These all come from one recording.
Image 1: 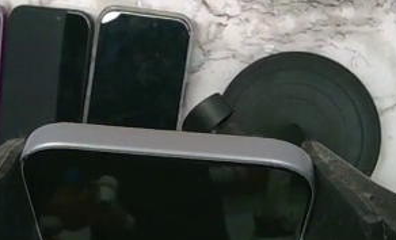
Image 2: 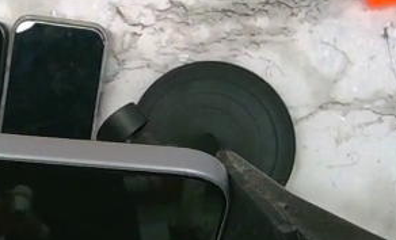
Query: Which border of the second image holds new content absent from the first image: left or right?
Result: right
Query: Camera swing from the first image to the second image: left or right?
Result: right
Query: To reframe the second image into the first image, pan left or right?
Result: left
